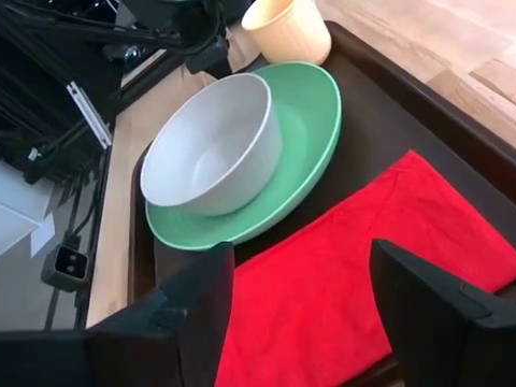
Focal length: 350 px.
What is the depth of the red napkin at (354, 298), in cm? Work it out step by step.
Actual size ≈ 11.3 cm
Edge pixels: (306, 227), (390, 351)
Apparent size = √((390 - 306)² + (351 - 227)²) = 150 px
Depth = focal length × actual size / apparent size = 350 × 11.3 / 150 = 26.4 cm
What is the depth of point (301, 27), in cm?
39.1
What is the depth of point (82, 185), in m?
2.984
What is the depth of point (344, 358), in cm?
22.7
